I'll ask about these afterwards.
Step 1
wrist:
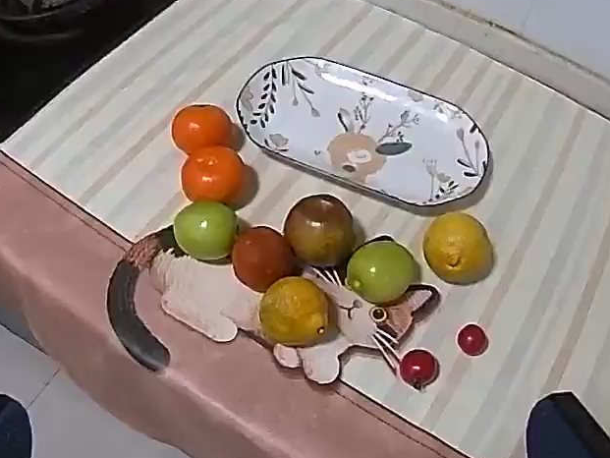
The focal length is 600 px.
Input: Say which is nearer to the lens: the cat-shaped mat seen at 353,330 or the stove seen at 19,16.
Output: cat-shaped mat
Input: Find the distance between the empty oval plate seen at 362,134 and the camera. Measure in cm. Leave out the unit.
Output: 65.3
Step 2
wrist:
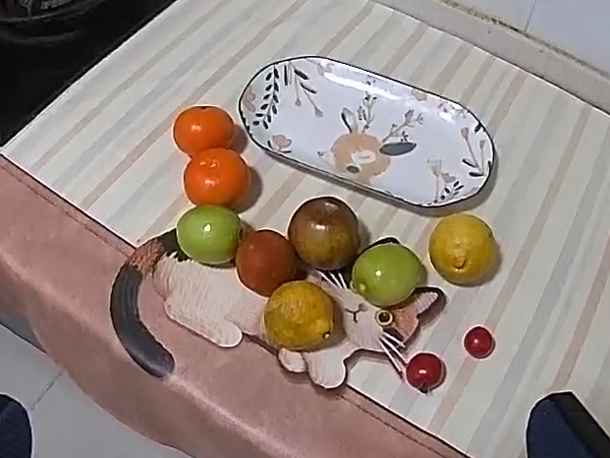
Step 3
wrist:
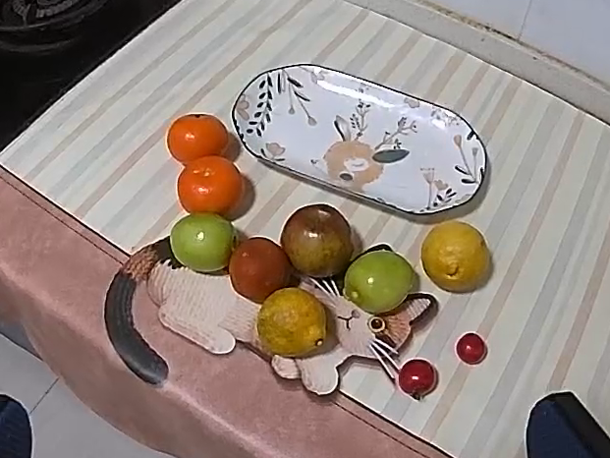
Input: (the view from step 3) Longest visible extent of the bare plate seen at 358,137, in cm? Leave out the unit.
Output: 28.4
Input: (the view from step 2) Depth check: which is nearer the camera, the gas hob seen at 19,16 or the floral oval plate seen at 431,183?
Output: floral oval plate
